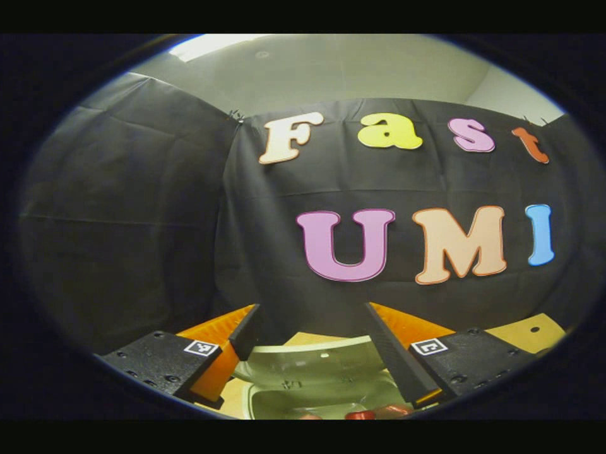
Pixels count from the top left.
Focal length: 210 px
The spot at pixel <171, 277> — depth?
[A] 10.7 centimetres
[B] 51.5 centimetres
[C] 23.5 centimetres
B
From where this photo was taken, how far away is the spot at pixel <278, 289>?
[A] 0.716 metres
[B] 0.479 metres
A
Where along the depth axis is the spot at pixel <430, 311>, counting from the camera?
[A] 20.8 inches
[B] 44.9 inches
A
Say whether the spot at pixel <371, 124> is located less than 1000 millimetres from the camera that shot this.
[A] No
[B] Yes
B
